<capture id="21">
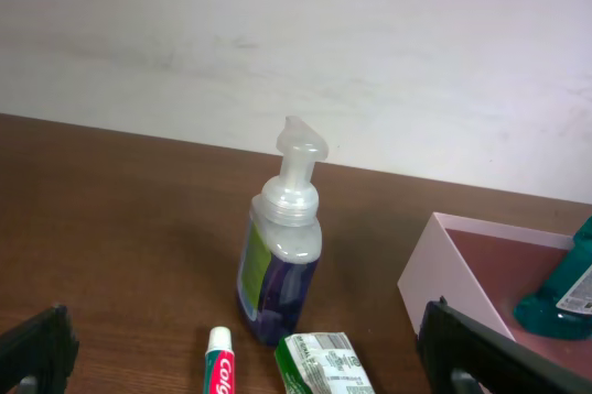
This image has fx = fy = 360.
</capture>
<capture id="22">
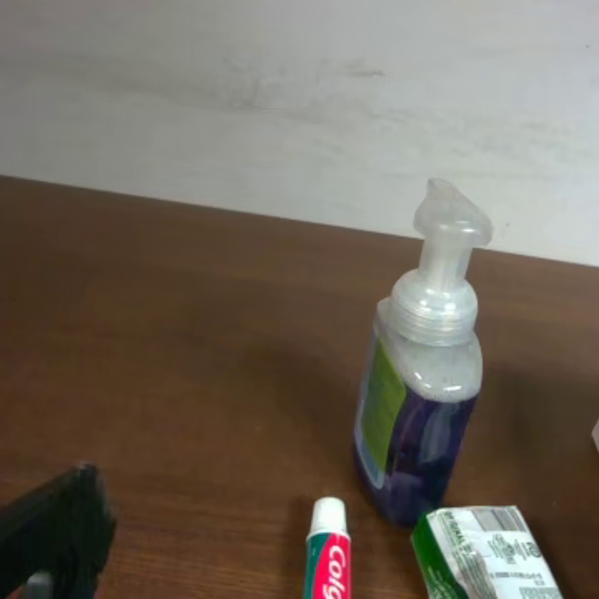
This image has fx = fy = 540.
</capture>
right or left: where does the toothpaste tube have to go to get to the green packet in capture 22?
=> right
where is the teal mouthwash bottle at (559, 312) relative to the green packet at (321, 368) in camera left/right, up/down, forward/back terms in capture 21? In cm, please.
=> right: 23.4 centimeters, up: 1.0 centimeters and forward: 8.4 centimeters
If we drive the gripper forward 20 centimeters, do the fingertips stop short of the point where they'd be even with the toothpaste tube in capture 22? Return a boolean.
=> false
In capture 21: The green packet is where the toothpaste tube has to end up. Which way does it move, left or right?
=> right
